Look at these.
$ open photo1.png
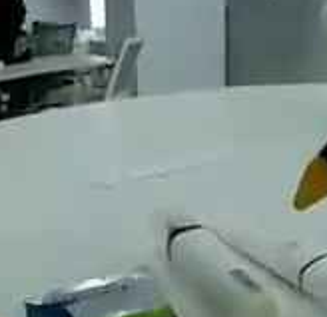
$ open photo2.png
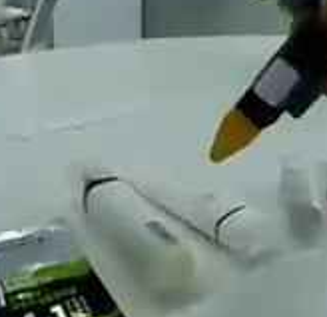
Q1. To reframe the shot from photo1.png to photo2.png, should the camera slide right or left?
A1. Right

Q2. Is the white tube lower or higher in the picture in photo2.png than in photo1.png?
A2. Higher

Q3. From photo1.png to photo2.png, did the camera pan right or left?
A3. Right

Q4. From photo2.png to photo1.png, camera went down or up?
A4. Up

